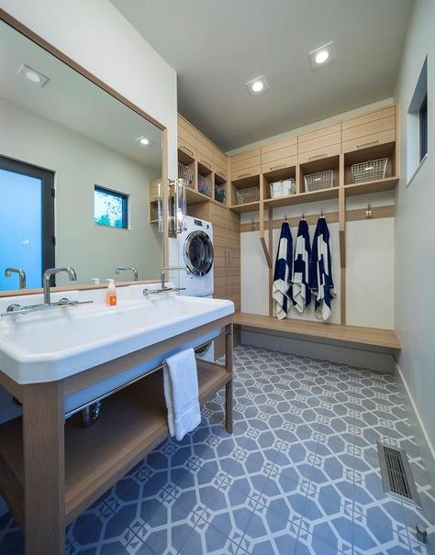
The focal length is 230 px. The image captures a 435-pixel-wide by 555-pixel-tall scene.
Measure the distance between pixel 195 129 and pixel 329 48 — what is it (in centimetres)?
131

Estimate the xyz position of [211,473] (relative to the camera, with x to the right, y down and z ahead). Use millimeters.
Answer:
(-33, 1072, 1240)

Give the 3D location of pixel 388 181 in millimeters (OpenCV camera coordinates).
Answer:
(1652, -930, 2193)

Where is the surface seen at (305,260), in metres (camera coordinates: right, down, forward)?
(1.09, -0.21, 2.83)

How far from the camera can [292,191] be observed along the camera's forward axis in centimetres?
277

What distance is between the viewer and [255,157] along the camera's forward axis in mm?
2871

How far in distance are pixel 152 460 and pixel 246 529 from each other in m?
0.63

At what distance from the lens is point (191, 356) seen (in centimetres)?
113

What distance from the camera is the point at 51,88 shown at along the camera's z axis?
125 centimetres

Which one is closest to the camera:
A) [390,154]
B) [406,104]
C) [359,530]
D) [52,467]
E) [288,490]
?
[52,467]

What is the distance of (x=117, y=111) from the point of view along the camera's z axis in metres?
1.58

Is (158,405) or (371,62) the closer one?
(158,405)

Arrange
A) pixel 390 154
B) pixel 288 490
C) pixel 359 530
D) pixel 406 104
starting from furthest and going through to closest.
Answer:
1. pixel 390 154
2. pixel 406 104
3. pixel 288 490
4. pixel 359 530

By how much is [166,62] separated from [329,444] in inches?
126

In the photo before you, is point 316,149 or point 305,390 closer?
point 305,390

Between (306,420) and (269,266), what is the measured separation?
190cm

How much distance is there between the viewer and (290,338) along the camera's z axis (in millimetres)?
2998

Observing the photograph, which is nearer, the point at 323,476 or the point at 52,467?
the point at 52,467

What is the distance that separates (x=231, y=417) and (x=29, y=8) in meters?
2.56

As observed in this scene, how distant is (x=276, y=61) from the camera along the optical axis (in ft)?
6.56

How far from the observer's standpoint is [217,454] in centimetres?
137

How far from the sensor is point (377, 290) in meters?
2.55

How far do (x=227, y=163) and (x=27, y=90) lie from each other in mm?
2256
